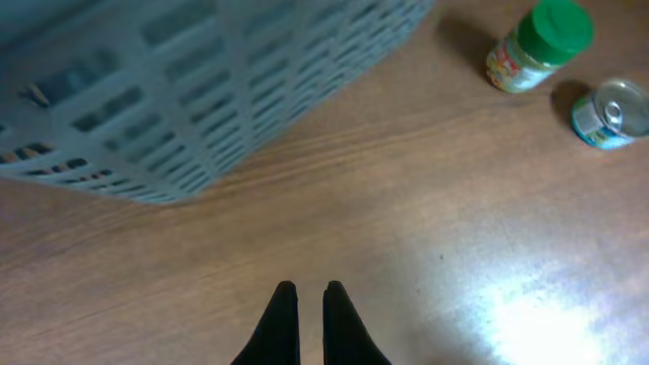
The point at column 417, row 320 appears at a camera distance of 31.8 cm.
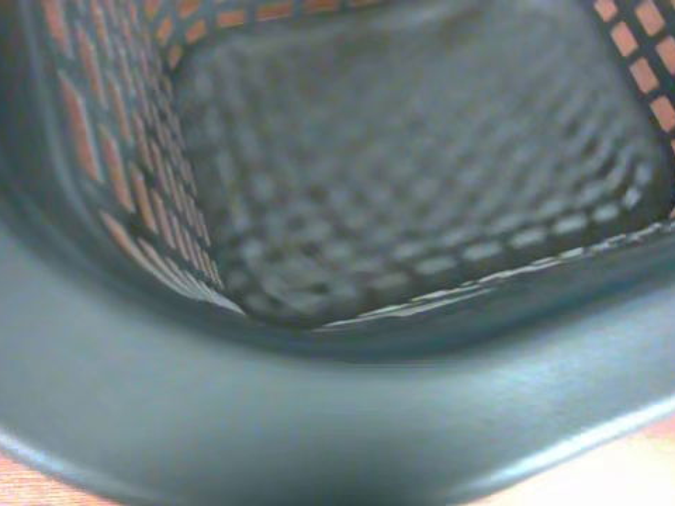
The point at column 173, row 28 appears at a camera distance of 32.2 cm.
